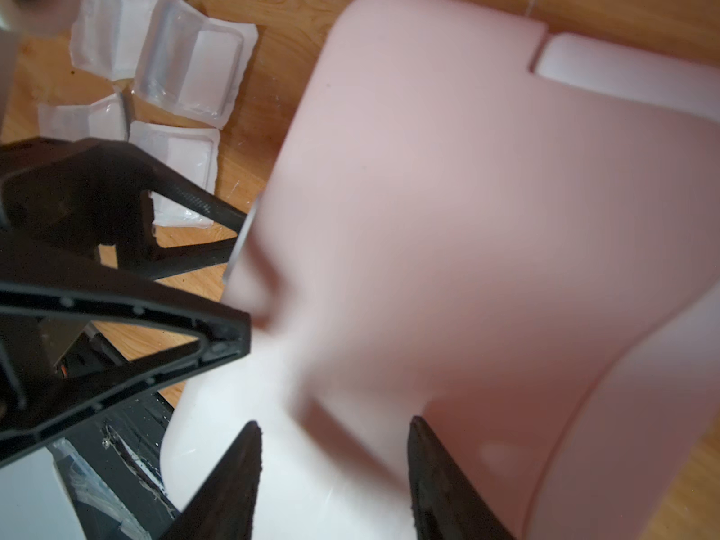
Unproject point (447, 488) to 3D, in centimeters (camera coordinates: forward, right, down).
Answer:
(7.0, 1.9, 4.6)

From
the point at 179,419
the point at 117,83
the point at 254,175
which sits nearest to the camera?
the point at 179,419

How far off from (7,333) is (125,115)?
1.112 ft

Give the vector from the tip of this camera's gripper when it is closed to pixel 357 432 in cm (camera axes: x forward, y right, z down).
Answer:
(0.5, 0.6, 0.1)

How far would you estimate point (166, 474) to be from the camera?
131 mm

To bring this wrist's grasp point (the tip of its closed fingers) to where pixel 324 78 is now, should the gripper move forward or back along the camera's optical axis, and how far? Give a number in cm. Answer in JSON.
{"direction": "forward", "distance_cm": 2.2}

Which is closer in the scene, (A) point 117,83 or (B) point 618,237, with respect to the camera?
(B) point 618,237

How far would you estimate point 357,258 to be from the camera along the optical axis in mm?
107

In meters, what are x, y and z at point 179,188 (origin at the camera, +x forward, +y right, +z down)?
(0.138, -0.087, -0.037)

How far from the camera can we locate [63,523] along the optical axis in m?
0.329

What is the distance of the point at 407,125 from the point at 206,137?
269 millimetres

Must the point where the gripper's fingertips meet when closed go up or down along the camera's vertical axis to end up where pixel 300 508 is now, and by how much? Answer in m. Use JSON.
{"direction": "down", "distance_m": 0.031}

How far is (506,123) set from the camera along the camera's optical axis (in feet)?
0.300

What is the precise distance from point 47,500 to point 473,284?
0.534 m

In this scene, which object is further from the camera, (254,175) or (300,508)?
(254,175)

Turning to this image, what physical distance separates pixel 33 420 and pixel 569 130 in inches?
6.95

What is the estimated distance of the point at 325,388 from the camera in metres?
0.107

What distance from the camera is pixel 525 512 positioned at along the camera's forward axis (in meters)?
0.085

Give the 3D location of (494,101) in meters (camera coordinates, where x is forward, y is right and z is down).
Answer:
(0.093, 0.040, -0.047)

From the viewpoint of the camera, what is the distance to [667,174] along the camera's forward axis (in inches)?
3.19

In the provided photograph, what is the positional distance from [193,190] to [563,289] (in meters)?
0.152

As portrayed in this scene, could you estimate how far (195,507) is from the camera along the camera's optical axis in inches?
2.43

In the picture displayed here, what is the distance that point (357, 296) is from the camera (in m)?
0.106

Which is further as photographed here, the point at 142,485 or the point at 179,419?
the point at 142,485

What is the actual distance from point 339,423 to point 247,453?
0.033 m

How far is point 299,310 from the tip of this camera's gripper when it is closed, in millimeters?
42

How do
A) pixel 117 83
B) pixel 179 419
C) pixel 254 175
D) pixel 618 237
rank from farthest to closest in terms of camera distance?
pixel 117 83 → pixel 254 175 → pixel 179 419 → pixel 618 237
